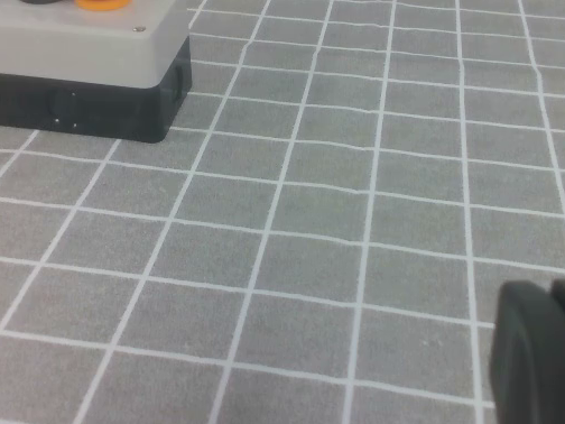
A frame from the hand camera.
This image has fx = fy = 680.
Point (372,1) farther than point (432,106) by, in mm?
About 114mm

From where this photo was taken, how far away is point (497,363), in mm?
About 116mm

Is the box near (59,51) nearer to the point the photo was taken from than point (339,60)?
Yes

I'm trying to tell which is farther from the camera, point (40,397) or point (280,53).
Point (280,53)

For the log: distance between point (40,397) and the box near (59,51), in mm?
About 182mm

